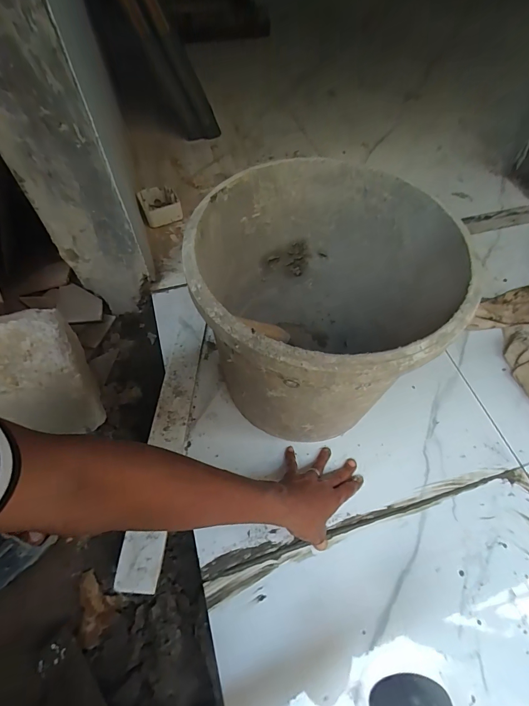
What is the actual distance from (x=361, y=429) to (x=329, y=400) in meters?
0.210

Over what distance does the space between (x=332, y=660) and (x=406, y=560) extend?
15.0 cm

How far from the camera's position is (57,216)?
0.506 metres

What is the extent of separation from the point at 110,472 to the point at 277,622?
32.3 centimetres

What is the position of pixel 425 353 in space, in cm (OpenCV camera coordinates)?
(13.8, 0.0, 29.6)

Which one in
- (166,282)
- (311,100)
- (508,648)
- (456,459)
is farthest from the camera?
(311,100)

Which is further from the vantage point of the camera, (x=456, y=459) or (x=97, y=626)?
(x=456, y=459)

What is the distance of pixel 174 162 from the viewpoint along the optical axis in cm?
89.9

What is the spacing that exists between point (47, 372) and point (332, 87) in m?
1.276

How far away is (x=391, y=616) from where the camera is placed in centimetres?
43.4

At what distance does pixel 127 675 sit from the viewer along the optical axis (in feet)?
1.419

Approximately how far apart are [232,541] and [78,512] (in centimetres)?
27.0

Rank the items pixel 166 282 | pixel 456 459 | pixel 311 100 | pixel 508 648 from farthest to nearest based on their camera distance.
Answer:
1. pixel 311 100
2. pixel 166 282
3. pixel 456 459
4. pixel 508 648

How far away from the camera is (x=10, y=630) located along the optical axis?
47.4 centimetres

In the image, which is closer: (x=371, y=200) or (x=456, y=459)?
(x=371, y=200)

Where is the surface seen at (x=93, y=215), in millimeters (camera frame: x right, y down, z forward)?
(-255, -206, 519)

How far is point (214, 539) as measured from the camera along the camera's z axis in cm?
47.7

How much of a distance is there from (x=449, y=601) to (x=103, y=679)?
0.441 metres

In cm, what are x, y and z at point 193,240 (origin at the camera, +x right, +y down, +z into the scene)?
(-7.2, -11.4, 35.3)

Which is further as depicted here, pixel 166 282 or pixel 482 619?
pixel 166 282

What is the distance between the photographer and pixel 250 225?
47.6cm

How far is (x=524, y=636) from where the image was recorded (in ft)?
1.398

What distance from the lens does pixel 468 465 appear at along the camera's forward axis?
53.4 centimetres
